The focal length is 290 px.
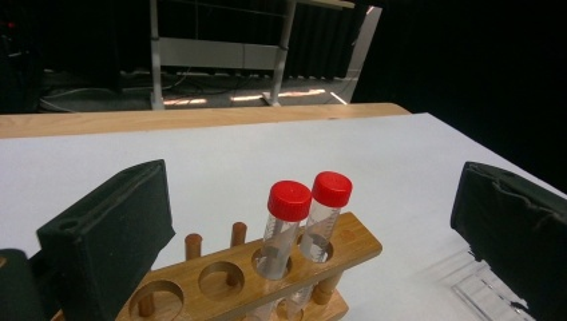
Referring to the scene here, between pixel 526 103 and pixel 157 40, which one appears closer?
pixel 526 103

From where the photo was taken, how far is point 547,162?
0.903 m

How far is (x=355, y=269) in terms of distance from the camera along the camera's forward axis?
275 mm

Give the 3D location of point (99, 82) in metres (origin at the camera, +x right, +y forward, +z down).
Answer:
(-0.978, 1.531, -0.419)

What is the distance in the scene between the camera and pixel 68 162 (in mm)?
314

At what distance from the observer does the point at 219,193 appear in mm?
323

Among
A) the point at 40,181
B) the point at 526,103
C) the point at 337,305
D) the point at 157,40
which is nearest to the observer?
the point at 337,305

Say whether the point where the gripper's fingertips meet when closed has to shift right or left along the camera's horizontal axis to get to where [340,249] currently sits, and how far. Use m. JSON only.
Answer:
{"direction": "right", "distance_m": 0.026}

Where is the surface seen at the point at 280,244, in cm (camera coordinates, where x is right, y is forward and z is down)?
(-0.2, 14.8, 4.2)

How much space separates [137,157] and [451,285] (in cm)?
36.6

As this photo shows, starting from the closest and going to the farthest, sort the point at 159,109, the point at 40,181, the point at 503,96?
the point at 40,181 < the point at 503,96 < the point at 159,109

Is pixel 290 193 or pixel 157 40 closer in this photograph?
pixel 290 193

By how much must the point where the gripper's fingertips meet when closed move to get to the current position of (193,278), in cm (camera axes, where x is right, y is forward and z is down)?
(-5.5, 3.1, 5.1)

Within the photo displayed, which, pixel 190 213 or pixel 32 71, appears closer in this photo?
pixel 190 213

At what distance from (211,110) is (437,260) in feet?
1.347

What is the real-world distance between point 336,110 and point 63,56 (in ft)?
5.470

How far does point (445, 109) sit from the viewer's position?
49.21 inches

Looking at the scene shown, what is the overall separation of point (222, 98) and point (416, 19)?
1.211 m

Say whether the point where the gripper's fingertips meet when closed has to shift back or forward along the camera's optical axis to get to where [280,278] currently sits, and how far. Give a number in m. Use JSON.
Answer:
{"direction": "forward", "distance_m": 0.042}

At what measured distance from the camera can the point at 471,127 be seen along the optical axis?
1.142 meters

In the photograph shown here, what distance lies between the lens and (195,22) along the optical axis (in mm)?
1834

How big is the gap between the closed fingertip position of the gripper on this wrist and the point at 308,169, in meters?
0.283

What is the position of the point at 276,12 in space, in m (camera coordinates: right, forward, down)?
(-0.055, 2.054, -1.054)

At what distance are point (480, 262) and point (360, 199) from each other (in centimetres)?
14.4

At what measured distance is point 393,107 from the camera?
0.720 m

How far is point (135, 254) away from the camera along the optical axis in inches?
2.72

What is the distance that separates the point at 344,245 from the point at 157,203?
0.443 feet
